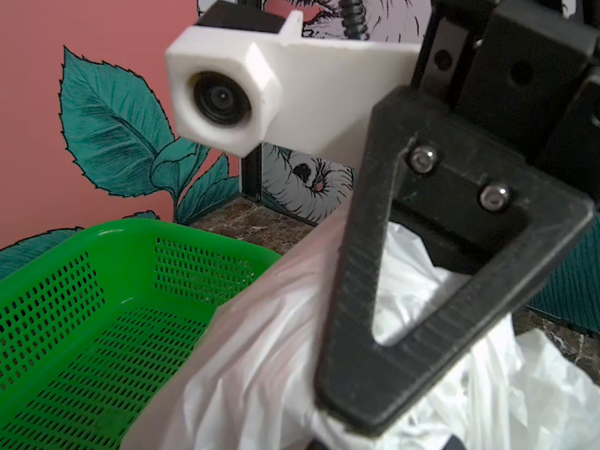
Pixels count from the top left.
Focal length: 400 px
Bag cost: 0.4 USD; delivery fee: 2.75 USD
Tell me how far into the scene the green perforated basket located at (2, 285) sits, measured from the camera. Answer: 436 mm
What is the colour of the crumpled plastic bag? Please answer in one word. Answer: White
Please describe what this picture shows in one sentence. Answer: A black robotic gripper with a white camera mount is positioned over a crumpled white plastic bag, beside a green perforated basket and in front of a pink wall decorated with teal leaves.
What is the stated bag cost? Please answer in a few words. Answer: 0.4 USD
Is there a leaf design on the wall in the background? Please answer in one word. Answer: Yes
